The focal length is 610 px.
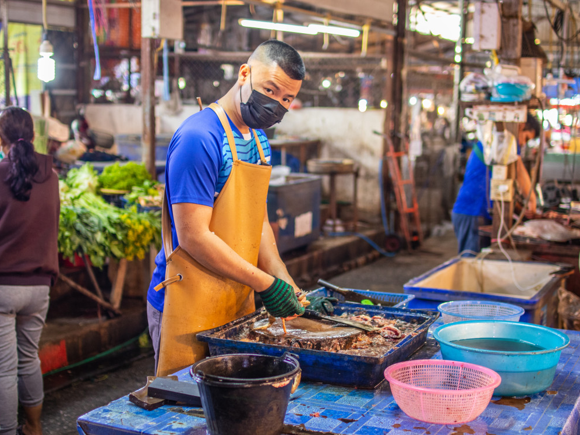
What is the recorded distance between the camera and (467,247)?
20.2 ft

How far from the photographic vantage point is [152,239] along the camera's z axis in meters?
5.68

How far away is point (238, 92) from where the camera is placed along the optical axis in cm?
247

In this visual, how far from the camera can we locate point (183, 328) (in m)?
2.49

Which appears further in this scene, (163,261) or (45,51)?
(45,51)

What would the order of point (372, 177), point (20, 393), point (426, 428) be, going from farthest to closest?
point (372, 177) > point (20, 393) > point (426, 428)

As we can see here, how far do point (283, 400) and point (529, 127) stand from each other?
16.7 feet

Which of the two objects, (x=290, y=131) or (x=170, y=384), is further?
(x=290, y=131)

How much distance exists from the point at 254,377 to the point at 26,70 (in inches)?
485

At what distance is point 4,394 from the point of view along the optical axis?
3610 millimetres

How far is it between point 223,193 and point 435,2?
1671 centimetres

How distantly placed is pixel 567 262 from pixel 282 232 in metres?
3.96

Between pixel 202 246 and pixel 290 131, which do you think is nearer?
pixel 202 246

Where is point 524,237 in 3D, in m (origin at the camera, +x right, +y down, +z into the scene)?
(2.07, 0.18, 5.44)

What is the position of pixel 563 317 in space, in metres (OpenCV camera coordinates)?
(2.17, 0.79, 4.89)

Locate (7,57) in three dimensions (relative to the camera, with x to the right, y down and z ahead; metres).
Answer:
(-3.05, -1.72, 6.61)

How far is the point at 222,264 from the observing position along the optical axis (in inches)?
91.3

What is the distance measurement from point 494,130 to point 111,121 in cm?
969

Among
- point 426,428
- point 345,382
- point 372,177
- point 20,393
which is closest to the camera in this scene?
point 426,428

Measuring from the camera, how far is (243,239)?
8.38 feet

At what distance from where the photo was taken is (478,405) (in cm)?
184

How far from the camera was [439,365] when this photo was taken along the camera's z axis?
2.08m

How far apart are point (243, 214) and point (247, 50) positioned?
1131cm
